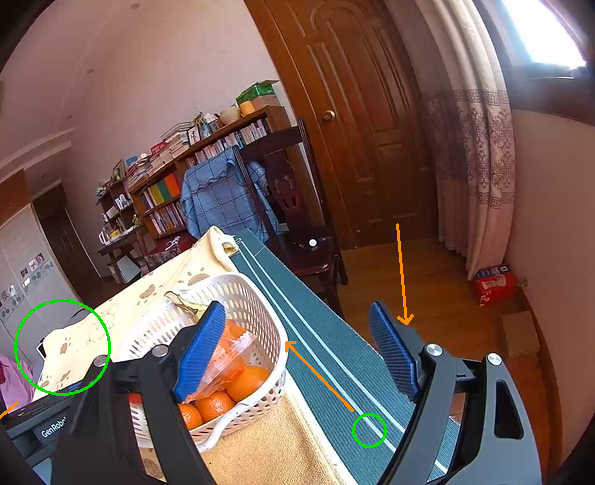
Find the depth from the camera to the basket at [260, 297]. Around 18.3 centimetres
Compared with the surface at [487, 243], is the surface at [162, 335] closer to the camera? Yes
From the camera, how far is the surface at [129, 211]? Around 221.3 centimetres
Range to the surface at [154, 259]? Around 161.6 centimetres
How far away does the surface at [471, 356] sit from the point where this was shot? Around 62.5 centimetres
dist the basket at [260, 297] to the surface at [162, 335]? Around 14.4 centimetres
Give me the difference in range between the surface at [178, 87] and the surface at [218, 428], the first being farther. Around 125.0 centimetres
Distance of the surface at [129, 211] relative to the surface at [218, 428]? Around 292.6 centimetres
